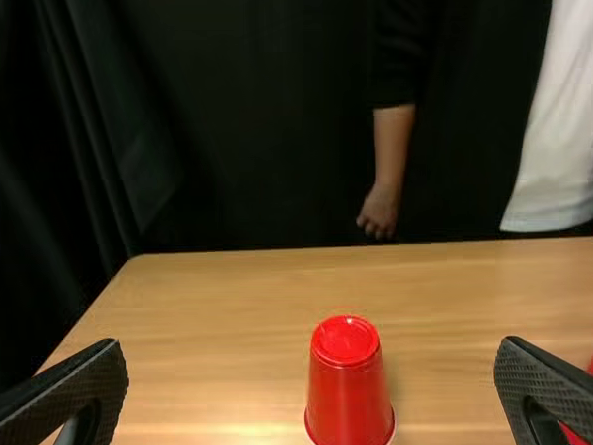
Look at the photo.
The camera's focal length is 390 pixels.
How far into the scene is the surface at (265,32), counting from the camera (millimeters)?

It's roughly 613 millimetres from the lens.

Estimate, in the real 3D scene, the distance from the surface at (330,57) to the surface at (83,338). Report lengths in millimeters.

About 556 millimetres apart.

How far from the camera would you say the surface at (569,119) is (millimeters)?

I'd estimate 602 millimetres.

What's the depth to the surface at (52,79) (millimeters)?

It's about 648 millimetres away.

